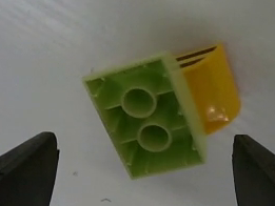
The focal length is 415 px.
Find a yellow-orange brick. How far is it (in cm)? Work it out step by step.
Pixel: (211, 87)
Opposite edges: (199, 51), (229, 123)
Span in pixels = sqrt((229 - 199)**2 + (123 - 51)**2) = 78 px
Real span ~ 3.3 cm
Depth = focal length * real span / span in pixels = 415 * 3.3 / 78 = 17.6 cm
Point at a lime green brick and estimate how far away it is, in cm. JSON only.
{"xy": [150, 116], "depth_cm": 15.4}
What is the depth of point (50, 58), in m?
0.191
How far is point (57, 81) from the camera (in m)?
0.197
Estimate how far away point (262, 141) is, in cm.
19.8
